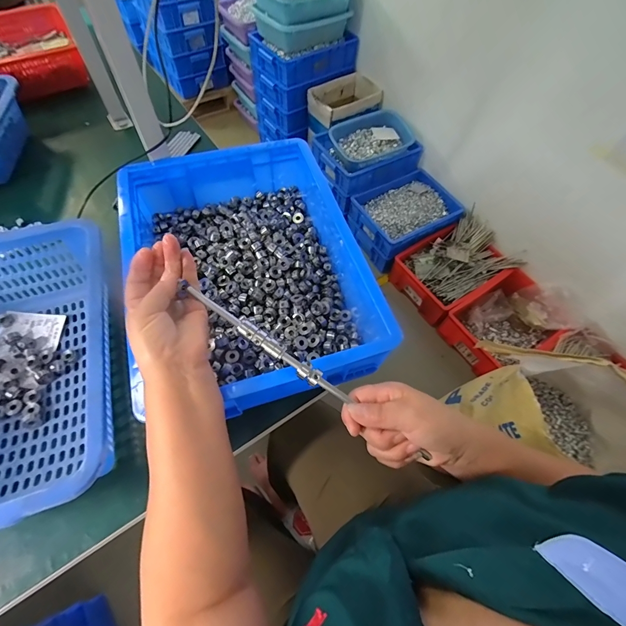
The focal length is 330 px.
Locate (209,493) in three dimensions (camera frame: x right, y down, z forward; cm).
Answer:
(-9.1, 15.8, 29.0)

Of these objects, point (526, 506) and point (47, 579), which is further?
point (47, 579)

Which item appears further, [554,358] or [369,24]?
[369,24]

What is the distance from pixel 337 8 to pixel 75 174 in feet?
4.864

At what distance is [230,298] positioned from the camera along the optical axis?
496mm

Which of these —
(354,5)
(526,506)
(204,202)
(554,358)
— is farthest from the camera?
(354,5)

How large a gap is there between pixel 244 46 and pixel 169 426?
202.7 centimetres

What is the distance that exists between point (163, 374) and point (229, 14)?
2.119 metres

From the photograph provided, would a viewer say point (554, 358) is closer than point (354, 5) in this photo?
Yes

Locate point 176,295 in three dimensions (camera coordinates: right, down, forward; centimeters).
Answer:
(-14.1, -1.8, 34.5)

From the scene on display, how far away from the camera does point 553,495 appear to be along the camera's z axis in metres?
0.263

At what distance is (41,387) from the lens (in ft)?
1.480

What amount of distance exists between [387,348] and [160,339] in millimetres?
244

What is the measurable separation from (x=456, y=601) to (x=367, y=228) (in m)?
1.378

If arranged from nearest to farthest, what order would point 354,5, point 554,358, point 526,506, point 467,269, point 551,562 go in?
point 551,562 → point 526,506 → point 554,358 → point 467,269 → point 354,5

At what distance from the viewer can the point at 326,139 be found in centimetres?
160.7

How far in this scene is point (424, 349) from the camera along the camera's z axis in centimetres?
140.1

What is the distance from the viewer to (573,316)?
1.191 metres

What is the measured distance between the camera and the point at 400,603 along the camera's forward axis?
0.191 meters

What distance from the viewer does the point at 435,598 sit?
21.7cm

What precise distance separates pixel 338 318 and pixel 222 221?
0.256 metres

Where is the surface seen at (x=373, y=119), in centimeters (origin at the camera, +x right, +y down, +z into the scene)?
(28.9, -92.2, 157.9)

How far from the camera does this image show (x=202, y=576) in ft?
0.863
